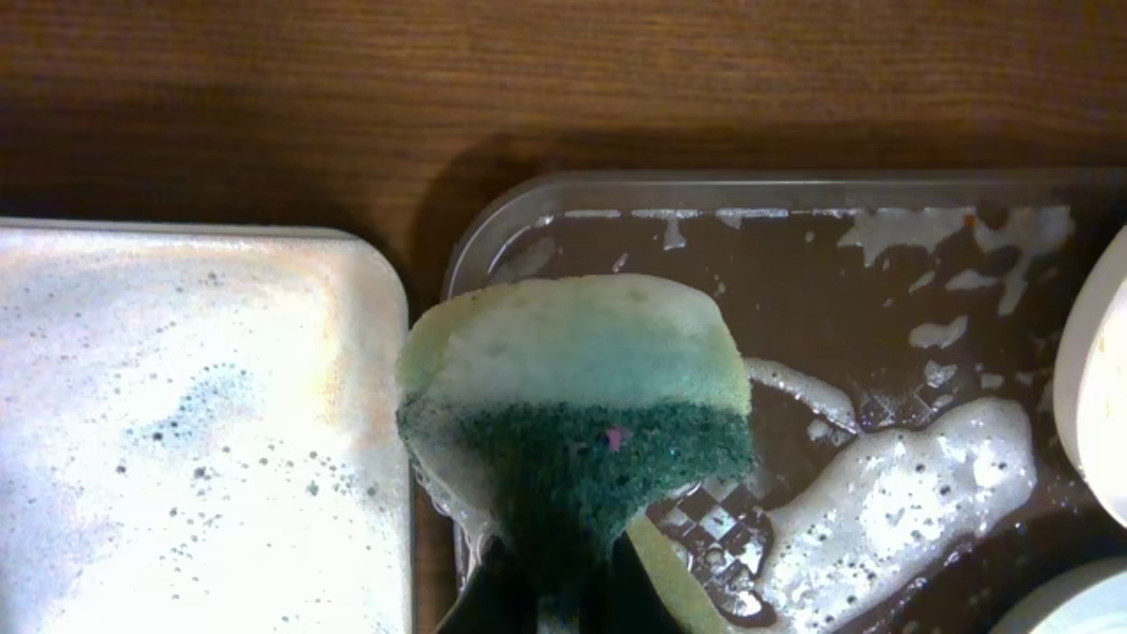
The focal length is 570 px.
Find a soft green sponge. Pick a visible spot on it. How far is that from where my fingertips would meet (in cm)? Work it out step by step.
Where the fingertips would meet: pixel (558, 521), depth ≈ 9.5 cm
Soft green sponge: pixel (576, 393), depth ≈ 7.6 cm
Forward = object depth − fingertip depth = 7.6 − 9.5 = -1.9 cm
Right of the fingertips ≈ 0.3 cm
Down from the fingertips ≈ -2.4 cm
Straight-line distance = √(forward² + right² + down²) = √((-1.9)² + 0.3² + (-2.4)²) = 3.1 cm
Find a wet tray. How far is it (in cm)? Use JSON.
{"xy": [893, 280], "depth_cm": 22.2}
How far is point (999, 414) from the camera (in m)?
0.24
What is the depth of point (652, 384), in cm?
7.7
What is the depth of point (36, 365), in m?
0.20
